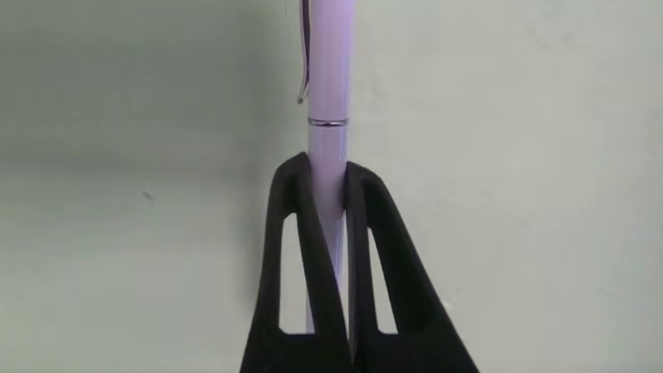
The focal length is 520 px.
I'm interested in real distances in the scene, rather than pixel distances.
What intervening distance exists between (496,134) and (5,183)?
0.516 ft

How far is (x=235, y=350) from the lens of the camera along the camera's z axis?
18.2 centimetres

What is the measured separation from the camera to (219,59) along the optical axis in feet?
0.498

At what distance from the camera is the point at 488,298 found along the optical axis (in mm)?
194

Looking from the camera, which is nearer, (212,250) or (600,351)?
(212,250)

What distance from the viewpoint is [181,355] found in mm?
179

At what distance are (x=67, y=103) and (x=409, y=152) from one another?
0.107 meters

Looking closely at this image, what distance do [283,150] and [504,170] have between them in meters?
0.075

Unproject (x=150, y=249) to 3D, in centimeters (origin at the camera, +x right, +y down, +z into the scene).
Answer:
(-6.0, 2.1, 16.5)

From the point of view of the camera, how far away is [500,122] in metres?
0.174

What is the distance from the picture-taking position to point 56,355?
6.71 inches

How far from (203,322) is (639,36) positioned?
0.172 m

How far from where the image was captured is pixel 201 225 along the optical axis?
16.6 cm

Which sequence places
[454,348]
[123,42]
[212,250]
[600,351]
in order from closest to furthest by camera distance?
[454,348]
[123,42]
[212,250]
[600,351]

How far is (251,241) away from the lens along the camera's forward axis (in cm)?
17.1

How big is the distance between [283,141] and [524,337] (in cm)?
12.1

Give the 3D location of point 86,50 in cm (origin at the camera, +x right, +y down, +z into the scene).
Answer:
(-7.1, -3.9, 14.4)

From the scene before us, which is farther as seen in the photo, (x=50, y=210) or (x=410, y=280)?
(x=50, y=210)

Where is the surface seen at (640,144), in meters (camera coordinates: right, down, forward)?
(0.105, -0.014, 0.186)

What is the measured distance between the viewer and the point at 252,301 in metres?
0.177

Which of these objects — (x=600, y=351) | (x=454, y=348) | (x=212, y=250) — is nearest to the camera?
(x=454, y=348)

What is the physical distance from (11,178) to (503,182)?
0.159 m

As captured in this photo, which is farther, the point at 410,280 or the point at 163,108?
the point at 163,108
